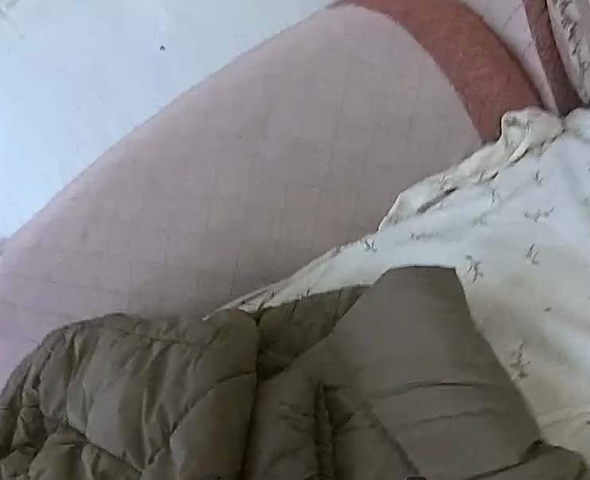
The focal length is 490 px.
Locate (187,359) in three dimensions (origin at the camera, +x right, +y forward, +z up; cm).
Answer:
(-5.8, 25.2, -6.2)

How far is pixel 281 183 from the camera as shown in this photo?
46.9cm

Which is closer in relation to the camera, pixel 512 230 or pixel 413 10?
pixel 512 230

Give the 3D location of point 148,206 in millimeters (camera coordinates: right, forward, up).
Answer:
(-146, 478, 38)

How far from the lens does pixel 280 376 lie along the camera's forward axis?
10.07 inches

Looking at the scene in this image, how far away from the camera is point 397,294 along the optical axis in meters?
0.27

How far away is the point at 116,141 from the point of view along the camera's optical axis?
70.7 cm

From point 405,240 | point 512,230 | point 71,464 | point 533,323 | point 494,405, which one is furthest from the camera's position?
point 405,240

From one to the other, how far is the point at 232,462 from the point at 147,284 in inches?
11.46

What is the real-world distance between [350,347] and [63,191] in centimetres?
55.7

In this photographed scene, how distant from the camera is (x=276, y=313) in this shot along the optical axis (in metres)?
0.38

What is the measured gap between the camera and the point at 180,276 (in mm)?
465

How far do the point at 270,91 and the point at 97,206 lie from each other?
0.21 m

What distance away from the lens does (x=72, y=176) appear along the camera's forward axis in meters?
0.71

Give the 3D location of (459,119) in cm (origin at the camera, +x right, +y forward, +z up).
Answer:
(16.1, 46.7, 12.7)

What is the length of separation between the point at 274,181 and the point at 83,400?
0.897 feet

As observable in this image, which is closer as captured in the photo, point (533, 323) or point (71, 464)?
point (71, 464)

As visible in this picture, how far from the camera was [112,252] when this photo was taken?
47.3 centimetres

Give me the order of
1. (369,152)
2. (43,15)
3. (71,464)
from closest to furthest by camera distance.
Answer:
(71,464) → (369,152) → (43,15)

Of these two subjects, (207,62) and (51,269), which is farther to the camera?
(207,62)

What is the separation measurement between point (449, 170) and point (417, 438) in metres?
0.33

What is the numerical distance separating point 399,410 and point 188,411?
10.1 centimetres

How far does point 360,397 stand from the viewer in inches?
9.06
